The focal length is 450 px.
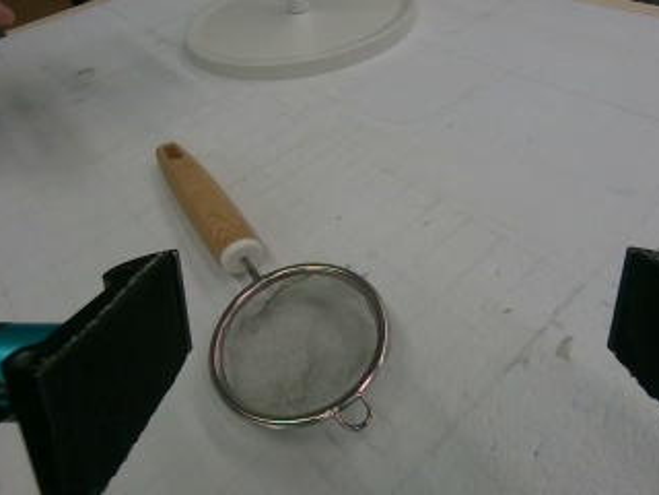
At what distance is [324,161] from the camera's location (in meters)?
0.263

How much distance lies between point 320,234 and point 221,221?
0.157 ft

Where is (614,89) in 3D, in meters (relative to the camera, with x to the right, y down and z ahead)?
(0.177, -0.098, 0.268)

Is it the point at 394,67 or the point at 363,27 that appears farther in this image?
the point at 363,27

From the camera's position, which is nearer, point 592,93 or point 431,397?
point 431,397

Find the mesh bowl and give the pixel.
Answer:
(299, 345)

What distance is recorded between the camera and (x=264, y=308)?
0.646 ft

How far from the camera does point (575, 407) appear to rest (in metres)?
0.148

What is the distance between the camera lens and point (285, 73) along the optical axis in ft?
1.105

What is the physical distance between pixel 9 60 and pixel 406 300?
1.568 feet

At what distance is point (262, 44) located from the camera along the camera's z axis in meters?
0.364

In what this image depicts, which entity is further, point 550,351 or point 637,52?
point 637,52

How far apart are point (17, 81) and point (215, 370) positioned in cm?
39.2

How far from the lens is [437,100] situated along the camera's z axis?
0.947 feet

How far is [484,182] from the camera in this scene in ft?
0.754

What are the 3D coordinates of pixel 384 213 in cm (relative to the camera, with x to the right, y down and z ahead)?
(2.8, -1.7, 22.6)

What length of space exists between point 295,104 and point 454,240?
165 mm

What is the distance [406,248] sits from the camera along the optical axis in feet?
0.683
